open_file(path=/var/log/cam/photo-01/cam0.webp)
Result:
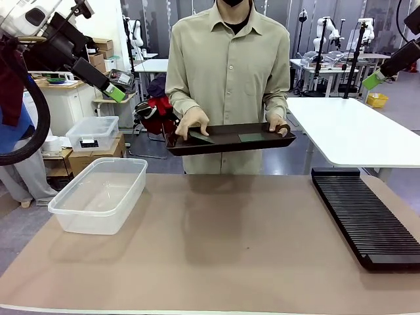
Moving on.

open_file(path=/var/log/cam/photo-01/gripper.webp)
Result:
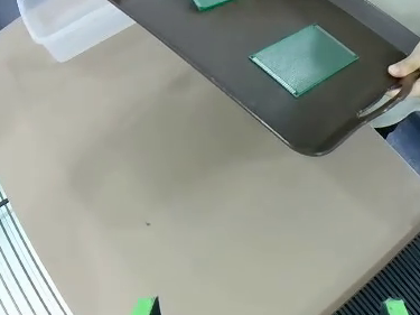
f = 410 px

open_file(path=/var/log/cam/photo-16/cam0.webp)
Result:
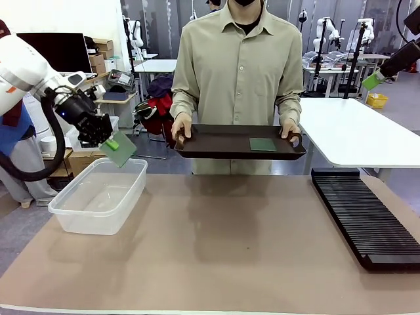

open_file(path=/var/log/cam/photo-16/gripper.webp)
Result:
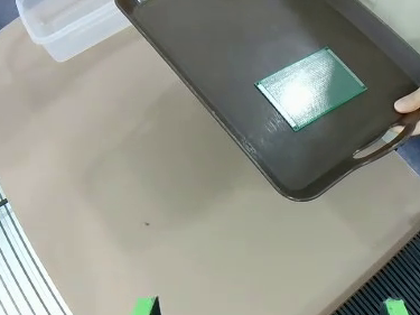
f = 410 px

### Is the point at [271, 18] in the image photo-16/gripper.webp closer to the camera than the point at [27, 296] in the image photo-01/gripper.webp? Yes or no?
yes

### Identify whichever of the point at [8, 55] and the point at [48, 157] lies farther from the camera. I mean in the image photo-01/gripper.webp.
point at [8, 55]

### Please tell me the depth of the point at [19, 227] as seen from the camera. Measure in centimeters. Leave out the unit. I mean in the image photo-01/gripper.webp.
79.5

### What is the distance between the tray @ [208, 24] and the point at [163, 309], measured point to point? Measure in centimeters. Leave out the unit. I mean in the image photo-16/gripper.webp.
42.5

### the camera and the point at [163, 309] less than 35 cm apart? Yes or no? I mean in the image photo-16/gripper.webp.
no

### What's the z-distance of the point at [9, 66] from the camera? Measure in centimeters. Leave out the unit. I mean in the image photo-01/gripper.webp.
80.6

